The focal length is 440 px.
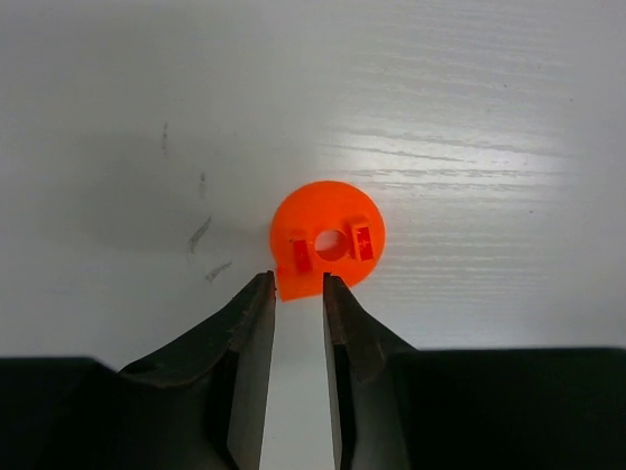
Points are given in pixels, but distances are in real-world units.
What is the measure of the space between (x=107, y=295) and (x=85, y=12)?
0.109 metres

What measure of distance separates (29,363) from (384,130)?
6.21 inches

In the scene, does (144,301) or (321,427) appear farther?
(321,427)

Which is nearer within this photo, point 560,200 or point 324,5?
point 324,5

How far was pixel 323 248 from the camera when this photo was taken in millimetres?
180

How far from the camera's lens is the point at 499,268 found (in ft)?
0.630

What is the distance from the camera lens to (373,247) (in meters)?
0.183

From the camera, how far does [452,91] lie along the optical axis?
6.80 inches

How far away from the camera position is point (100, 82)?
0.163 metres

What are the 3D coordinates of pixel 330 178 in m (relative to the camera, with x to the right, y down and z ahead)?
(0.007, -0.023, 0.178)

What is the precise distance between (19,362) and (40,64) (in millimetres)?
165

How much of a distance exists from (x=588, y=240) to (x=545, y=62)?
0.261 ft

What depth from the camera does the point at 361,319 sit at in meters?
0.099

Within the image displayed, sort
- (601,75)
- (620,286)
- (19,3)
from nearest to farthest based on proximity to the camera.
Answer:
(19,3), (601,75), (620,286)

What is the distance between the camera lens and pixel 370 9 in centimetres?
16.3

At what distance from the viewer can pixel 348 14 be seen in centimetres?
16.3

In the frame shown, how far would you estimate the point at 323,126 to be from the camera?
17.2cm

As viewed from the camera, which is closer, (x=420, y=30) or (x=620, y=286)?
(x=420, y=30)

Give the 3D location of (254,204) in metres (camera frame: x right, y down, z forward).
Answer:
(-0.024, -0.012, 0.178)

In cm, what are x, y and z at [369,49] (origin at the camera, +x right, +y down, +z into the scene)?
(2.2, -7.1, 16.7)

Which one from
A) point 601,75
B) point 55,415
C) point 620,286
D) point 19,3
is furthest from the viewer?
point 620,286

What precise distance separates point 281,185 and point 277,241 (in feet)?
0.075

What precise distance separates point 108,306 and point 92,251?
24 mm
